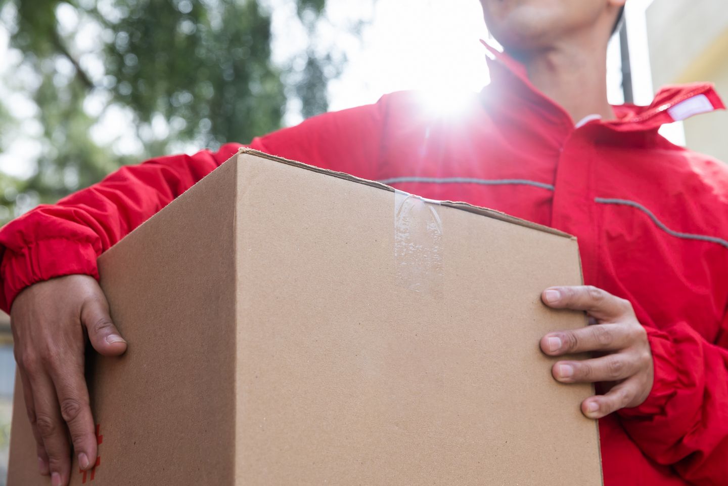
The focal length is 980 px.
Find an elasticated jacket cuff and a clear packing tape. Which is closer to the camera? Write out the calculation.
Elasticated jacket cuff: at (660, 376), depth ≈ 84.1 cm
Clear packing tape: at (418, 243), depth ≈ 73.2 cm
Compare the depths: 73.2 < 84.1
Closer: clear packing tape
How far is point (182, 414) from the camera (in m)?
0.665
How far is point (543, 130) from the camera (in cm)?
104.7
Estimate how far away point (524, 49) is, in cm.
116.3
